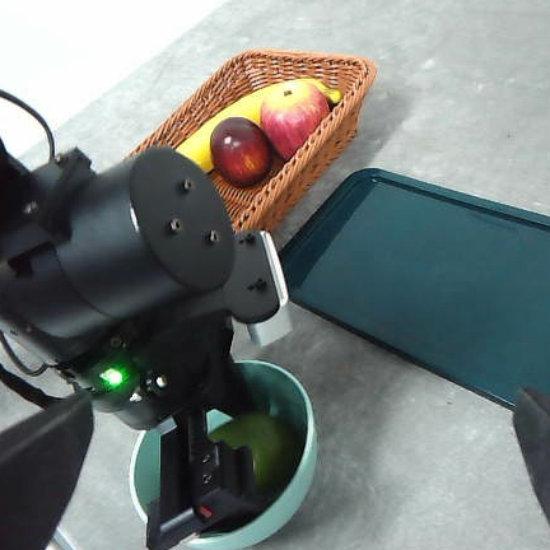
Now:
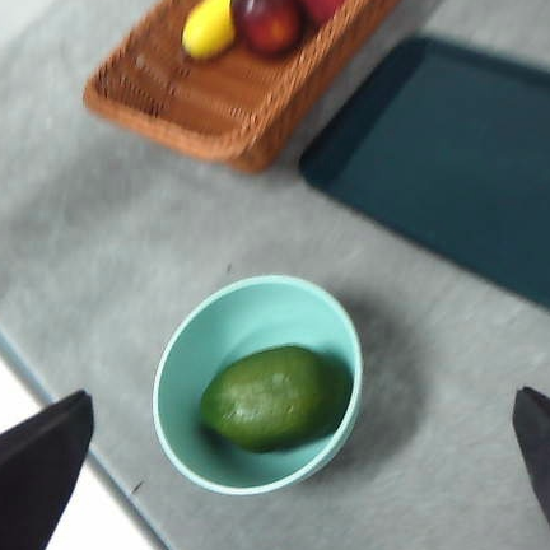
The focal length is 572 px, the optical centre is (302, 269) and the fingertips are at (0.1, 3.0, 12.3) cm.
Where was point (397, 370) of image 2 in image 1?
[353, 451]
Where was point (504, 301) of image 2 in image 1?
[442, 386]
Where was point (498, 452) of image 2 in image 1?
[441, 519]
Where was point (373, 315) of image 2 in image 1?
[332, 400]
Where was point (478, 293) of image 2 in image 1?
[419, 380]
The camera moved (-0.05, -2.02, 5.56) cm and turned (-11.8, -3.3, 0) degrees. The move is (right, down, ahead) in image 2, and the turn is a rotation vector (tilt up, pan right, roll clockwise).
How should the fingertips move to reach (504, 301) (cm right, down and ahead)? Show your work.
In image 1: (442, 386)
Lens distortion: small
Corrected for the turn = (442, 386) rotated by (11.8, 3.3, 0) degrees = (474, 267)
Shift in y = 267 - 301 = -34 px
Pixels from centre = 267 - 269 = -2 px
Depth = (focal length * move down - pixels from centre * move ahead) / shift = (572 * (-2.02) - (-2) * 5.56) / (-34) = (-1155.44 - (-11.12)) / (-34) = -1144.32 / (-34) = 33.7 cm
Right of the camera = (x - centre x) * depth / focal length = (504 - 302) * 33.7 / 572 = 11.9 cm
Down from the camera = (y - centre y) * depth / focal length = (301 - 269) * 33.7 / 572 = 1.9 cm
Offset = (right, down, depth) - fingertips = (11.9, 1.9, 33.7) - (0.1, 3.0, 12.3) = (11.8, -1.1, 21.4) cm
Between the fingers? no
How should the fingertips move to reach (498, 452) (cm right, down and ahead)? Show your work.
In image 1: (441, 519)
Lens distortion: small
Corrected for the turn = (441, 519) rotated by (11.8, 3.3, 0) degrees = (466, 391)
Shift in y = 391 - 452 = -61 px
Pixels from centre = 391 - 269 = 122 px
Depth = (focal length * move down - pixels from centre * move ahead) / shift = (572 * (-2.02) - 122 * 5.56) / (-61) = (-1155.44 - 678.32) / (-61) = -1833.76 / (-61) = 30.1 cm
Right of the camera ≈ 10.2 cm
Down from the camera ≈ 9.6 cm
Offset = (right, down, depth) - fingertips = (10.2, 9.6, 30.1) - (0.1, 3.0, 12.3) = (10.1, 6.6, 17.8) cm
Between the fingers? no
